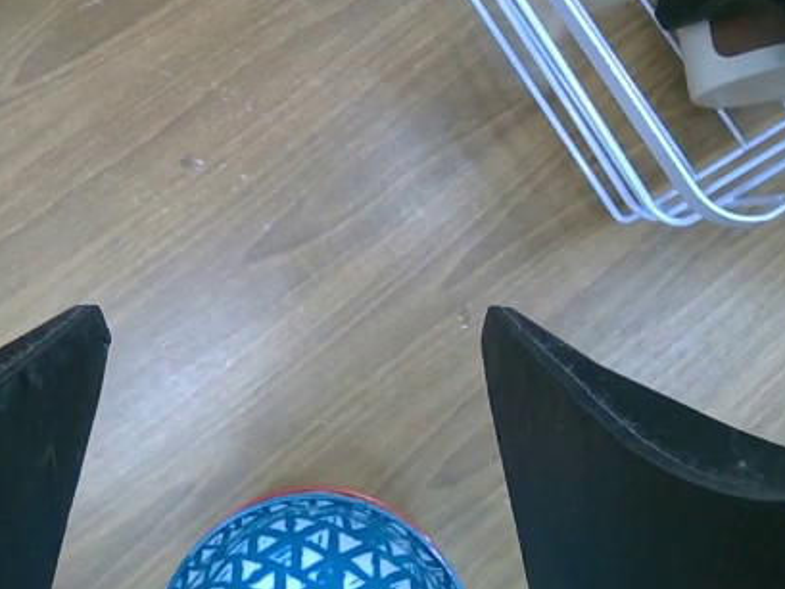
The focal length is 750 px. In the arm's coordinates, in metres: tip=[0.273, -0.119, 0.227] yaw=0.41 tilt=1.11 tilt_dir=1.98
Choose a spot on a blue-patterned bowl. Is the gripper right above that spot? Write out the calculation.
Blue-patterned bowl: pixel (315, 586)
Where the gripper would land: (305, 374)
Offset right in the picture ≈ 0.004 m
Offset up in the picture ≈ -0.074 m
Picture right, in the arm's axes = (cos(yaw), sin(yaw)) = (cos(0.41), sin(0.41)) = (0.917, 0.399)
Picture up, in the arm's axes = (-sin(yaw), cos(yaw)) = (-0.399, 0.917)
Move = offset right × picture right + offset up × picture up = 0.004 × (0.917, 0.399) + (-0.074) × (-0.399, 0.917) = (0.033, -0.066) m
New position = tip + move = (0.273, -0.119) + (0.033, -0.066) = (0.306, -0.185) m
Length of the move = √(0.033² + (-0.066)²) = 0.074 m
Lined up (within 0.02 m)? 0.074 ≥ 0.02, so no
